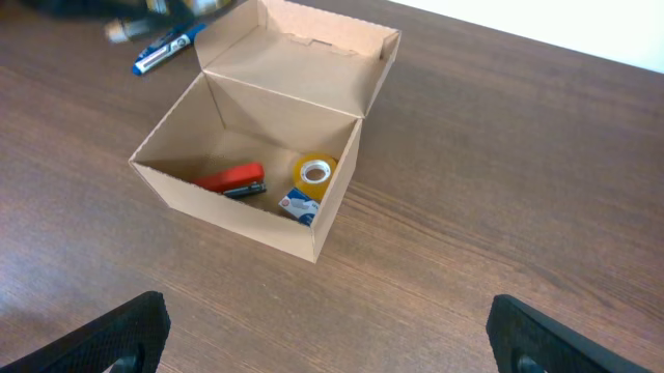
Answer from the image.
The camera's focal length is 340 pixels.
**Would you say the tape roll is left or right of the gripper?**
Left

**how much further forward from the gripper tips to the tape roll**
32.0cm

